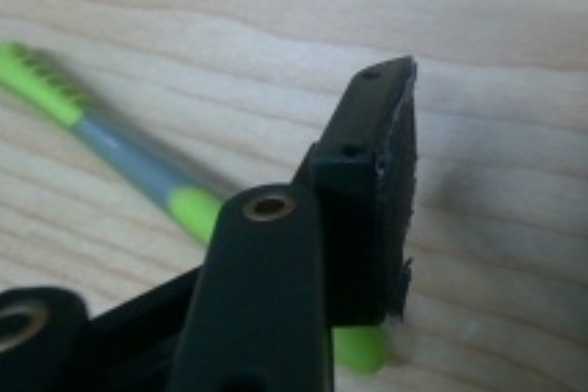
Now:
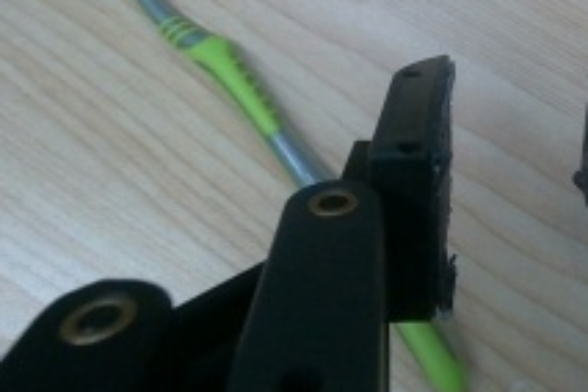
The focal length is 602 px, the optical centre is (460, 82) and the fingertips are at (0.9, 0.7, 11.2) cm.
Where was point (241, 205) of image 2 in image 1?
[69, 227]
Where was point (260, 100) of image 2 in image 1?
[56, 90]
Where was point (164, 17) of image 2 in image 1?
out of view
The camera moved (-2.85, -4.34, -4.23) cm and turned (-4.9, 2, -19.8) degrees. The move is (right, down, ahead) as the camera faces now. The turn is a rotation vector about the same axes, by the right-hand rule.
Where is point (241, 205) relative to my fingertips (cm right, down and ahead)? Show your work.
Same point in image 1: (69, 227)
Lens distortion: small
Without the rotation = (69, 227) rotated by (4.9, -2, 19.8) degrees = (24, 31)
Shift in x = 24 - 241 = -217 px
Pixels from centre = 24 - 460 = -436 px
Depth = (focal length × move right - pixels from centre × move ahead) / shift = (602 × (-2.85) - (-436) × (-4.23)) / (-217) = (-1715.7 - 1844.28) / (-217) = -3559.98 / (-217) = 16.4 cm
Right of the camera = (x - centre x) × depth / focal length = (241 - 460) × 16.4 / 602 = -6.0 cm
Down from the camera = (y - centre y) × depth / focal length = (205 - 82) × 16.4 / 602 = 3.4 cm
Offset = (right, down, depth) - fingertips = (-6.0, 3.4, 16.4) - (0.9, 0.7, 11.2) = (-6.9, 2.7, 5.2) cm
Would the fingertips close on that exact spot? no
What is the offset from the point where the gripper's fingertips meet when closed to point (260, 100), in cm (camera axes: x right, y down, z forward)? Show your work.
Same point in image 1: (56, 90)
Lens distortion: small
Without the rotation = (56, 90) rotated by (4.9, -2, 19.8) degrees = (51, -107)
Shift in x = 51 - 260 = -209 px
Pixels from centre = 51 - 460 = -409 px
Depth = (focal length × move right - pixels from centre × move ahead) / shift = (602 × (-2.85) - (-409) × (-4.23)) / (-209) = (-1715.7 - 1730.07) / (-209) = -3445.77 / (-209) = 16.5 cm
Right of the camera = (x - centre x) × depth / focal length = (260 - 460) × 16.5 / 602 = -5.5 cm
Down from the camera = (y - centre y) × depth / focal length = (100 - 82) × 16.5 / 602 = 0.5 cm
Offset = (right, down, depth) - fingertips = (-5.5, 0.5, 16.5) - (0.9, 0.7, 11.2) = (-6.4, -0.2, 5.3) cm
Would the fingertips close on that exact spot? no
